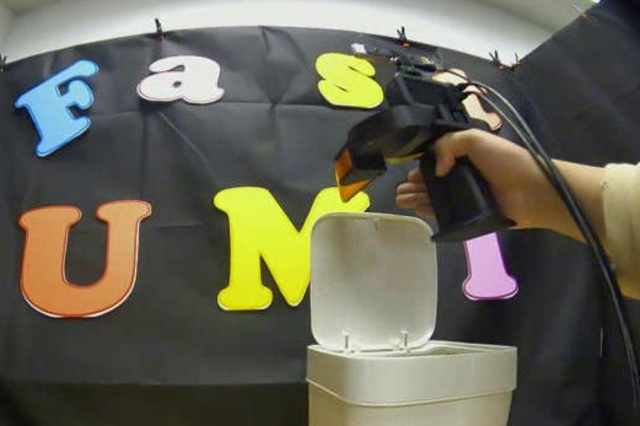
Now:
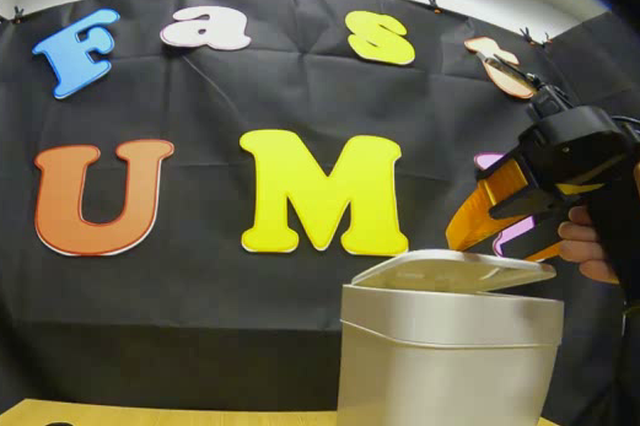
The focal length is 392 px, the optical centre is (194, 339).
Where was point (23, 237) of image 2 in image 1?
[10, 298]
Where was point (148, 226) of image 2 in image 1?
[128, 287]
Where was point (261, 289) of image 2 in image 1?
[237, 346]
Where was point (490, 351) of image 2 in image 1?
[444, 404]
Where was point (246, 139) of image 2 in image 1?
[220, 197]
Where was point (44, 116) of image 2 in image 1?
[27, 174]
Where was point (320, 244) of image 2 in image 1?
[293, 300]
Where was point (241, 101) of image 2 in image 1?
[214, 157]
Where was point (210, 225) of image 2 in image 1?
[187, 285]
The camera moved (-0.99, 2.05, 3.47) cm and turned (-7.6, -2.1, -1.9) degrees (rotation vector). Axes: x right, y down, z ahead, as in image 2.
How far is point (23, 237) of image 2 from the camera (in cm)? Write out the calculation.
Same point in image 1: (10, 298)
Lens distortion: too large to triangulate
Estimated depth: about 73.1 cm
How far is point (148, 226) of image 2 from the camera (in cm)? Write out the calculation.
Same point in image 1: (128, 287)
Lens distortion: too large to triangulate
Estimated depth: about 71.7 cm
